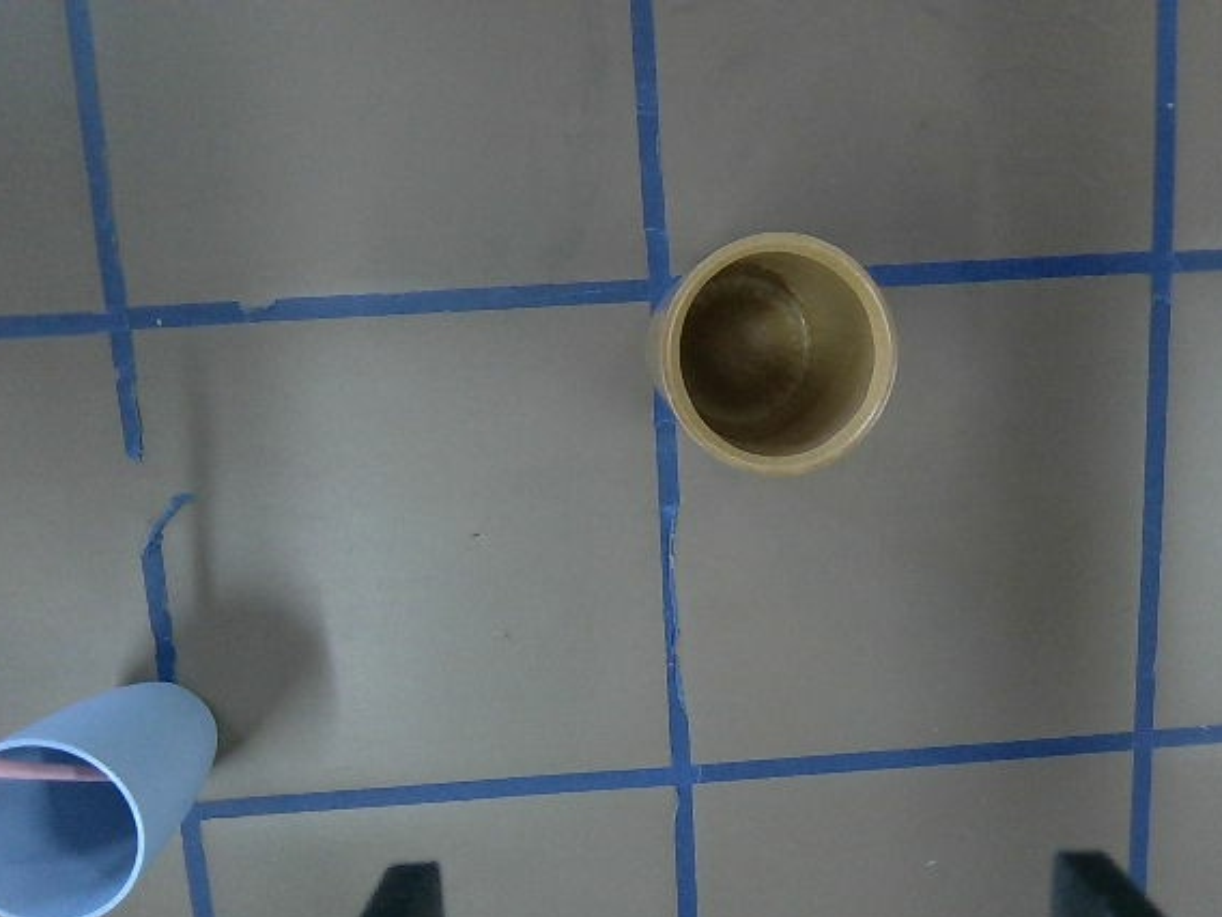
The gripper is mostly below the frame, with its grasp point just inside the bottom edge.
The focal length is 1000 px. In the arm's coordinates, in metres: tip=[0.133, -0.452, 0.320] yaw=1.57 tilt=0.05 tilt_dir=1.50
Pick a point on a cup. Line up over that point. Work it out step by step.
Cup: pixel (82, 829)
Where the gripper would land: (659, 561)
Offset right in the image ≈ -0.258 m
Offset up in the image ≈ -0.105 m
Image right, in the arm's axes = (cos(yaw), sin(yaw)) = (cos(1.57), sin(1.57)) = (0.001, 1.000)
Image up, in the arm's axes = (-sin(yaw), cos(yaw)) = (-1.000, 0.001)
Move = offset right · image right + offset up · image up = -0.258 · (0.001, 1.000) + (-0.105) · (-1.000, 0.001) = (0.105, -0.258) m
Target = tip + move = (0.133, -0.452) + (0.105, -0.258) = (0.238, -0.710) m
Length of the move = √(0.105² + (-0.258)²) = 0.279 m
Lined up before the move (within 0.02 m)? 0.279 ≥ 0.02, so no
